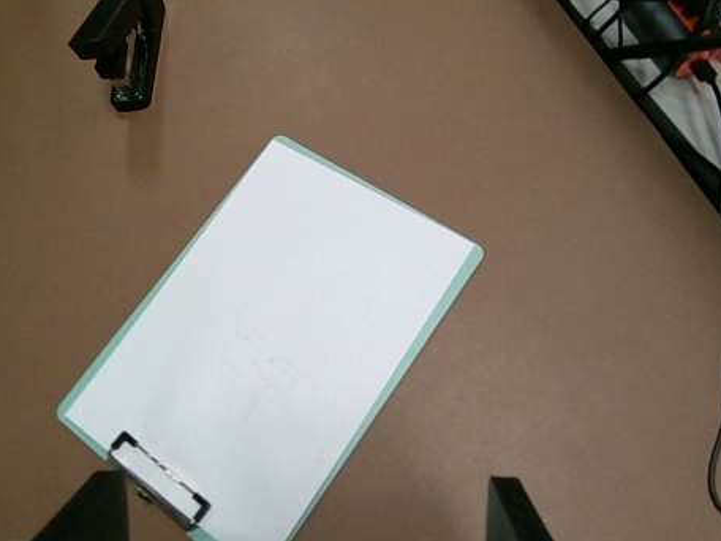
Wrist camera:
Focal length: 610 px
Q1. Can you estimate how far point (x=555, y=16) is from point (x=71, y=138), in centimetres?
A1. About 48.0 centimetres apart.

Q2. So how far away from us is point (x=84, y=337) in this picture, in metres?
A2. Point (x=84, y=337) sits about 0.521 metres away.

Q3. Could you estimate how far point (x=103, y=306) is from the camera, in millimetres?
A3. Roughly 529 millimetres.

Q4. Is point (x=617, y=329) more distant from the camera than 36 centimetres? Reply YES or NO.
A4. YES

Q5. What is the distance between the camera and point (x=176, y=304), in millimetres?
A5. It's roughly 517 millimetres from the lens.

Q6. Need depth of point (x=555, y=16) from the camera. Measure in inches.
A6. Its depth is about 22.2 inches.

